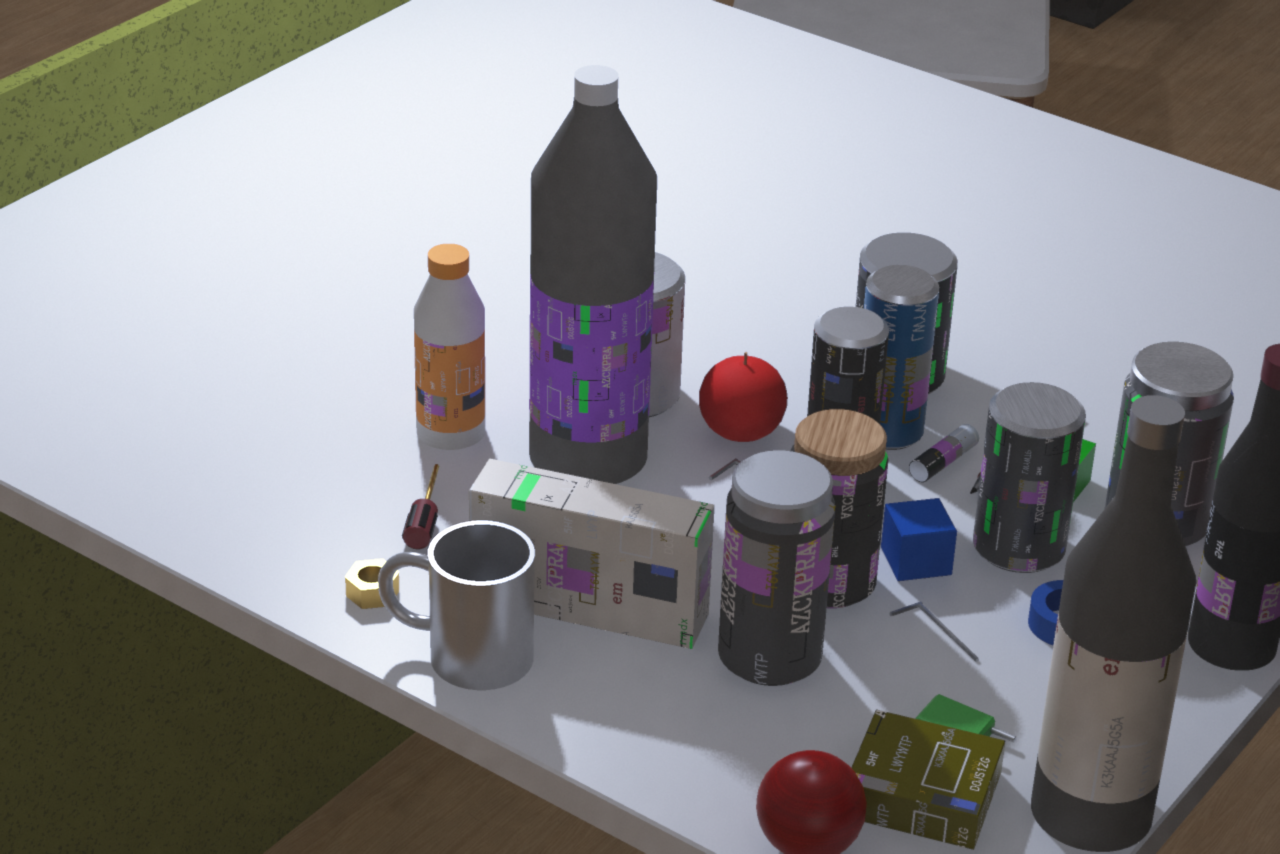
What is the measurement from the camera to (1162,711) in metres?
1.58

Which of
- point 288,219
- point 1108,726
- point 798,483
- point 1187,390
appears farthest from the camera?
point 288,219

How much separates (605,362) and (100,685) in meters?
0.92

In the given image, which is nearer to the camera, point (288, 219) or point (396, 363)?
point (396, 363)

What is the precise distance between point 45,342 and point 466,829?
1.07 m

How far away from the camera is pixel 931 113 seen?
243.6cm

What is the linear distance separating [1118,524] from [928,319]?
42.8 centimetres

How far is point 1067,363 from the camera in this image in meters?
2.09

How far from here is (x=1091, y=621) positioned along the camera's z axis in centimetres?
154.0

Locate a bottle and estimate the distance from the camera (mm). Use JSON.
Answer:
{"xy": [449, 353], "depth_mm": 1918}

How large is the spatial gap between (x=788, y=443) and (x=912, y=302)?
15.4 centimetres

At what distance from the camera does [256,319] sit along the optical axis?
6.918 feet

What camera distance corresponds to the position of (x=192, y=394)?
6.619ft

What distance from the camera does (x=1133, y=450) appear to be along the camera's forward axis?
4.911 ft

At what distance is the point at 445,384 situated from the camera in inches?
76.12

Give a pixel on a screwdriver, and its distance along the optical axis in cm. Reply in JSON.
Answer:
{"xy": [421, 518], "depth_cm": 185.9}

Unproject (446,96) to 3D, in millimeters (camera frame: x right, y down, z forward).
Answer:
(-178, -303, 2436)

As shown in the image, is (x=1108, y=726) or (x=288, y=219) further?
(x=288, y=219)

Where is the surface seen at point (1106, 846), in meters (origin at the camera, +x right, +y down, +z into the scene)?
(0.286, 0.257, 1.626)
